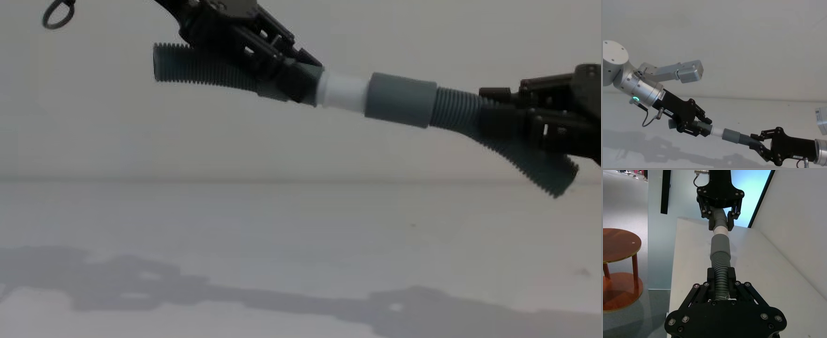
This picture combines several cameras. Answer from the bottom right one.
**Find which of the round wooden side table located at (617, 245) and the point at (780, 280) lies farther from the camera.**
the round wooden side table located at (617, 245)

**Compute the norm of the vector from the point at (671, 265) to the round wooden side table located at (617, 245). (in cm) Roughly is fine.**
37 centimetres

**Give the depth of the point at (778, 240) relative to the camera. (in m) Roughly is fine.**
0.65 metres

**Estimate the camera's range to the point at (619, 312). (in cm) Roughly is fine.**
96 centimetres

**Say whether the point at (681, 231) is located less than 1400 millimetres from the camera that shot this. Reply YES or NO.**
YES

